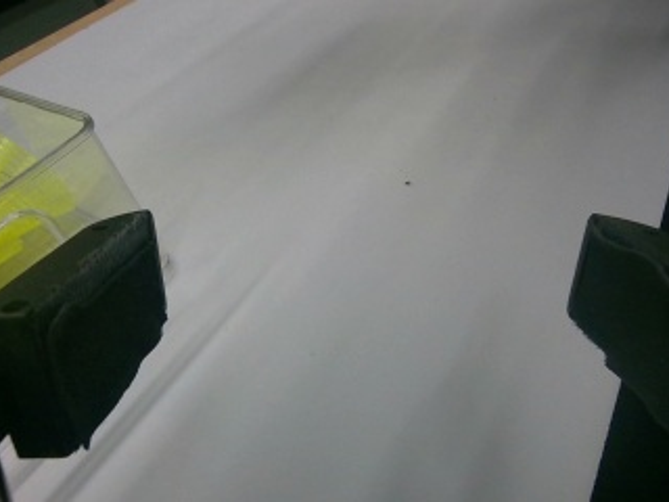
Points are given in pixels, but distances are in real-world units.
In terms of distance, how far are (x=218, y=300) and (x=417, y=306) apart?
85 millimetres

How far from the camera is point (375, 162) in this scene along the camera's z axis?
245 mm

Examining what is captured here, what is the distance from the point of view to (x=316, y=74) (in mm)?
319

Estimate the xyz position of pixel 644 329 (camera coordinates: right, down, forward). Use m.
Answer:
(0.050, 0.013, 0.073)

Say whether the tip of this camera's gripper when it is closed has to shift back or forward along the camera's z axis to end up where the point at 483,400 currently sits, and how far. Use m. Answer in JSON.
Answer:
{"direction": "forward", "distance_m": 0.044}

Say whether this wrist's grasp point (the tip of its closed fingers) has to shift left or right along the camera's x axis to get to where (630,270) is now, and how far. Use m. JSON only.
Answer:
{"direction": "right", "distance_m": 0.044}

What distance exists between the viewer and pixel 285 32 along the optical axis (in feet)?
1.229

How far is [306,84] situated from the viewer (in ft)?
1.019

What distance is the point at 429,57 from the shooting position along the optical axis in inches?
12.28

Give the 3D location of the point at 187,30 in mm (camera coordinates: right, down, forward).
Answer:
(-133, -199, 407)

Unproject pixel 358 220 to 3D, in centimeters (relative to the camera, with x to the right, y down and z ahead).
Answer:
(1.1, -1.4, 21.7)

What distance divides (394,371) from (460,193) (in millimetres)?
99

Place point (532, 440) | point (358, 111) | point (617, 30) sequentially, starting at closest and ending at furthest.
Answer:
point (532, 440)
point (358, 111)
point (617, 30)

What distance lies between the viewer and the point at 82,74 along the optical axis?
37.7 cm

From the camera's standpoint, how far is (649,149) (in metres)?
0.221

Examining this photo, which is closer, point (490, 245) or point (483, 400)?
point (483, 400)

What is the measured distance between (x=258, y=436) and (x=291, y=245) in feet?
0.287

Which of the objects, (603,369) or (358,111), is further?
(358,111)

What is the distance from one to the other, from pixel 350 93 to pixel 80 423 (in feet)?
0.872

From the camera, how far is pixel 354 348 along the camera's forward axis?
6.79 inches

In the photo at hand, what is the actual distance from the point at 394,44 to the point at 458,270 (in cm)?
21.4

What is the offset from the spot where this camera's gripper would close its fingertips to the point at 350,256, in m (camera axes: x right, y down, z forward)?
(0.002, 0.007, 0.095)

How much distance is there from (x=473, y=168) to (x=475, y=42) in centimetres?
13.8

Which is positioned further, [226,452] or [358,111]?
[358,111]

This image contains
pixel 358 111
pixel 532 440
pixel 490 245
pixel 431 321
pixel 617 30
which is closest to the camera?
pixel 532 440

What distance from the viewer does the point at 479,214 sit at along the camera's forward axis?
209 mm

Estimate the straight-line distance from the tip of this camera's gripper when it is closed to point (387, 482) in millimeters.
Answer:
83
